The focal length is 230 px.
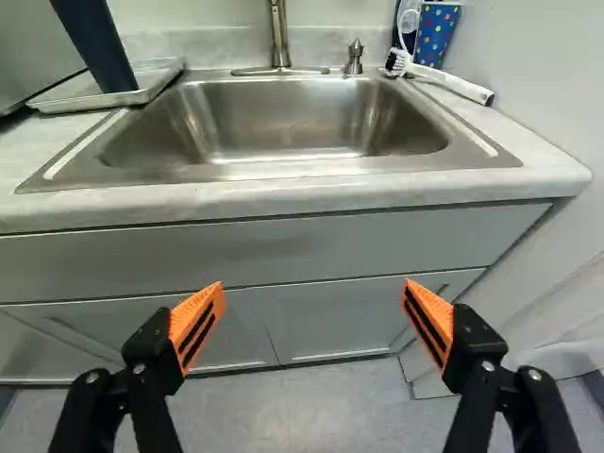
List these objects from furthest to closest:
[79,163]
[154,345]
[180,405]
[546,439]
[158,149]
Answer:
[180,405], [158,149], [79,163], [154,345], [546,439]

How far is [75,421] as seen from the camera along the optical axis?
0.271ft

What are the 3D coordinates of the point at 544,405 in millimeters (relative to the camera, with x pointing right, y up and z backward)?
(94, -68, -86)

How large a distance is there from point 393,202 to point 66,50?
79.8 centimetres

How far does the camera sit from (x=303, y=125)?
651 mm

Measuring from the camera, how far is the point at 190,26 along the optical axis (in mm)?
586

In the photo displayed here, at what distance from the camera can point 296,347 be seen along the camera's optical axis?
2.416ft

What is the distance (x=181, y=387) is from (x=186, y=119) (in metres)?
0.90

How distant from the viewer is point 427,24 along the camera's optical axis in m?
0.54

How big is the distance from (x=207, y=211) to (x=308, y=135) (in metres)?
0.50

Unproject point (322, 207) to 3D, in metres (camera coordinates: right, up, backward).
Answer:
(0.014, 0.037, -0.283)

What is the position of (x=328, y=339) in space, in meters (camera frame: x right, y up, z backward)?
(0.056, -0.322, -0.709)

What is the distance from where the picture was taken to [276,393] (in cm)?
82.7

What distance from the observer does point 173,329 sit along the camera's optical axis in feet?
0.41

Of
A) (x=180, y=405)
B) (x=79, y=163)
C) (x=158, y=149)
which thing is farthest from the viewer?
(x=180, y=405)

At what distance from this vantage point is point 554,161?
314 mm

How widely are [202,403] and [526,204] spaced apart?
105.7 cm

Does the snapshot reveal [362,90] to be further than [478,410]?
Yes

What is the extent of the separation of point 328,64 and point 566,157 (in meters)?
0.61

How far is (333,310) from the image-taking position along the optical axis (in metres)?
0.55

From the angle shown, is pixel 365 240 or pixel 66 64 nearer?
pixel 365 240

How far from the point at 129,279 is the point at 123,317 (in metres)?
0.17

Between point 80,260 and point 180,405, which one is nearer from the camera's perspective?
point 80,260
